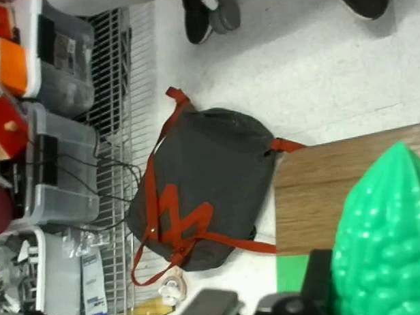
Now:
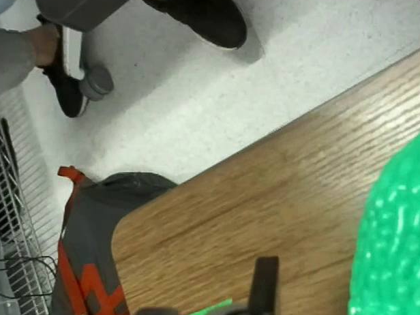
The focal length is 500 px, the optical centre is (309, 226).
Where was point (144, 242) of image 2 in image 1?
[303, 180]
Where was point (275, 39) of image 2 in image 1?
[411, 19]
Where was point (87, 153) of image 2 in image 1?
[196, 81]
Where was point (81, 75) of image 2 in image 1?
[214, 5]
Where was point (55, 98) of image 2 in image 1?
[182, 21]
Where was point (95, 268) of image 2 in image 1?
[176, 190]
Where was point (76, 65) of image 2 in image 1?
out of view
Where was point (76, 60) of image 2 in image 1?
out of view
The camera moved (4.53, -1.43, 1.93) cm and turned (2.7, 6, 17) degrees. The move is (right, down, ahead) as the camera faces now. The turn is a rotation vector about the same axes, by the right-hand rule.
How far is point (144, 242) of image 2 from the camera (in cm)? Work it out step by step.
Same point in image 1: (303, 180)
Lens distortion: small
Without the rotation = (303, 180) rotated by (-2.7, -6, -17) degrees = (241, 215)
Shift in x = 241 - 144 = 97 px
Pixels from centre = 241 - 309 = -68 px
Depth = (focal length × move right - pixels from centre × move ahead) / shift = (500 × 4.53 - (-68) × 1.93) / 97 = (2265 - (-131.24)) / 97 = 2396.24 / 97 = 24.7 cm
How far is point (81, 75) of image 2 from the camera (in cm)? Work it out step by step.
Same point in image 1: (214, 5)
Lens distortion: small
Without the rotation = (214, 5) rotated by (-2.7, -6, -17) degrees = (103, 71)
Shift in x = 103 - 81 = 22 px
Pixels from centre = 103 - 309 = -206 px
Depth = (focal length × move right - pixels from centre × move ahead) / shift = (500 × 4.53 - (-206) × 1.93) / 22 = (2265 - (-397.58)) / 22 = 2662.58 / 22 = 121.0 cm
